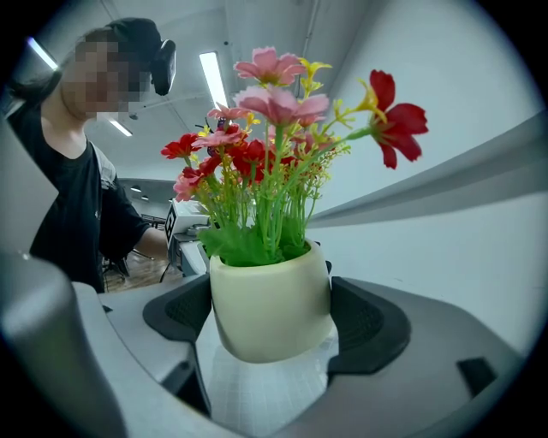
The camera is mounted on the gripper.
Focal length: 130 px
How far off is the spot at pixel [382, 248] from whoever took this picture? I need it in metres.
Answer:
0.673m
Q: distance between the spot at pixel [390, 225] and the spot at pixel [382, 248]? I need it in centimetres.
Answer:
15.8cm
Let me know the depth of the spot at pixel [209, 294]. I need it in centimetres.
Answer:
7.9cm
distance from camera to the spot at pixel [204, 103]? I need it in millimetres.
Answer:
1846mm
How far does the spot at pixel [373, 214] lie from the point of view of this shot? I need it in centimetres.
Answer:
80.2cm
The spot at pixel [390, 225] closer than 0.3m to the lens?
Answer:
no
